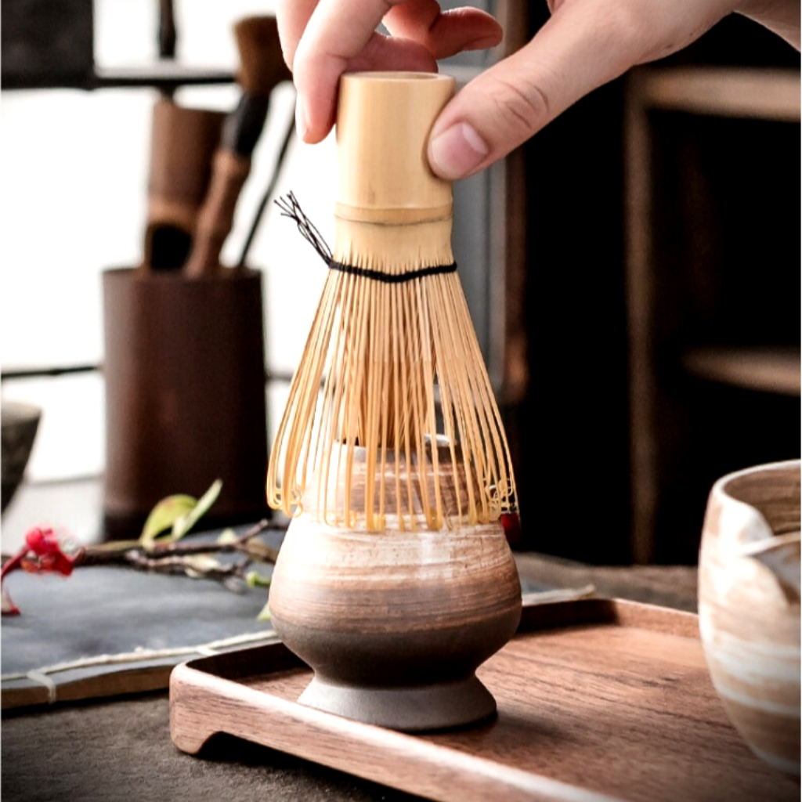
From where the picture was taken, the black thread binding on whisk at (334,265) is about 20.5 inches away.
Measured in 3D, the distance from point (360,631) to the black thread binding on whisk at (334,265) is 3.3 inches.
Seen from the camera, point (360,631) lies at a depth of 19.9 inches.
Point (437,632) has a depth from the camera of 19.9 inches.
